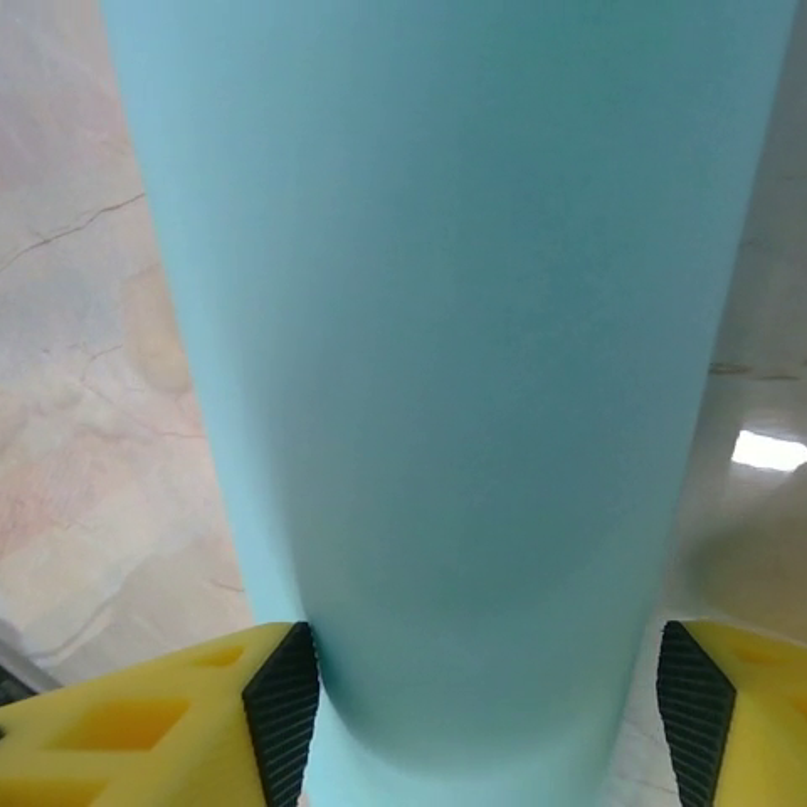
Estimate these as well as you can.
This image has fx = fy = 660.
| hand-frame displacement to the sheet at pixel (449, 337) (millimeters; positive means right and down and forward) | (-4, -49, -5) |
